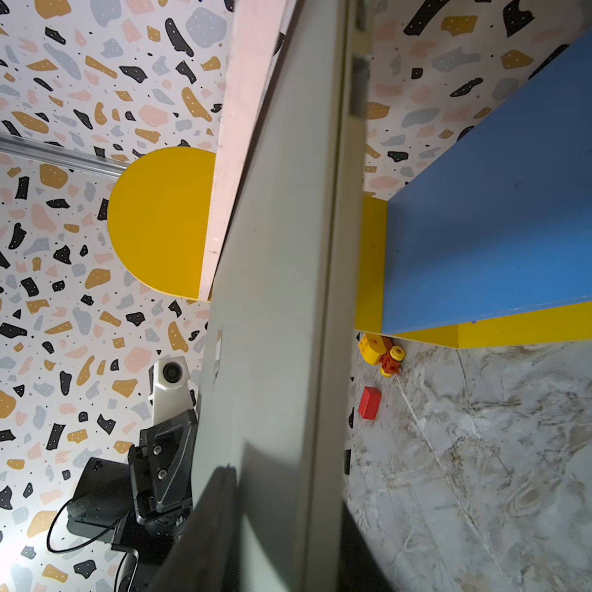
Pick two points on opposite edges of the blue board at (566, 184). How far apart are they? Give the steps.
Physical size ≈ 19.6 cm
Edges: (546, 66), (586, 301)
Apparent size = √((586 − 546)² + (301 − 66)²) = 238 px
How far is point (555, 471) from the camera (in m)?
0.361
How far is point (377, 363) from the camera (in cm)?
74.3
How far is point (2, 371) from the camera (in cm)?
73.8
